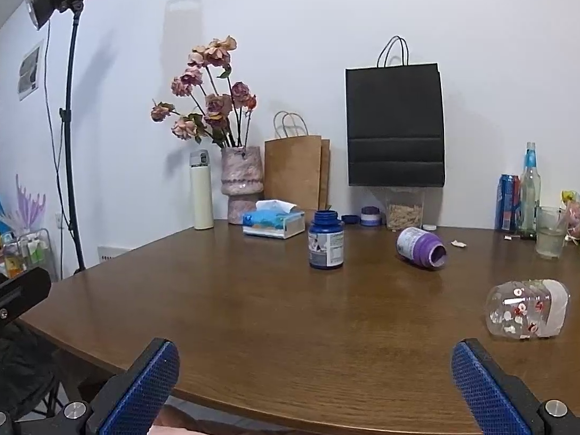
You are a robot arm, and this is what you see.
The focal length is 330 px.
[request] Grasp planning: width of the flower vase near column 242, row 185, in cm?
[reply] roughly 12.5 centimeters
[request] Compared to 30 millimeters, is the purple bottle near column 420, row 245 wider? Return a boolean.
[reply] true
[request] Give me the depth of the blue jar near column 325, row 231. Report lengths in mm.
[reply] roughly 558 millimeters
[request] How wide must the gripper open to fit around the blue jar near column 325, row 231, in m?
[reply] roughly 0.062 meters
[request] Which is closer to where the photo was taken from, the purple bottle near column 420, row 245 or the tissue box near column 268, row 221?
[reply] the purple bottle
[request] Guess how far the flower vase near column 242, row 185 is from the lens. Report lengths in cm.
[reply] roughly 94.4 centimeters
